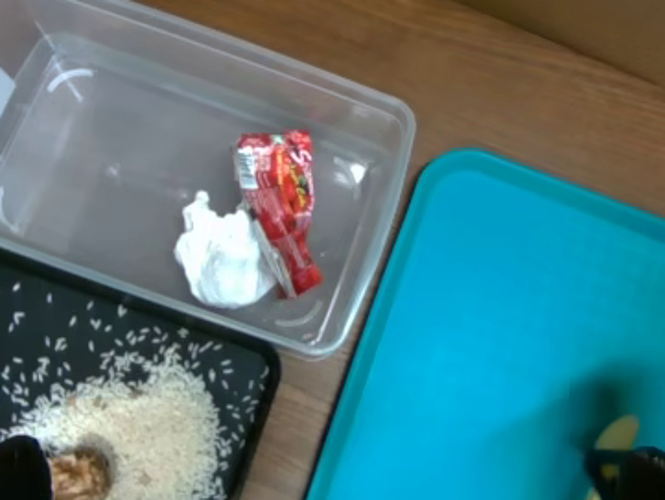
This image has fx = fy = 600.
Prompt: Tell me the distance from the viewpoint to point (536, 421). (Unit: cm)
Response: 48.1 cm

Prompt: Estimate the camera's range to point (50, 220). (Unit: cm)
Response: 47.6 cm

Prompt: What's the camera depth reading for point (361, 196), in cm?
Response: 50.2 cm

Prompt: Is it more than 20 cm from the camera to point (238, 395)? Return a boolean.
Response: true

